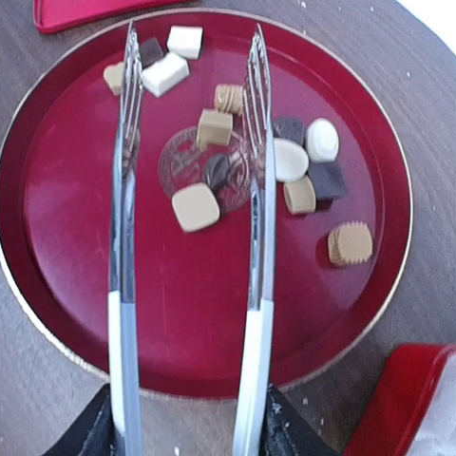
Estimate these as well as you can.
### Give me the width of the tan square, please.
0.028 m.

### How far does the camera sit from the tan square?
0.204 m.

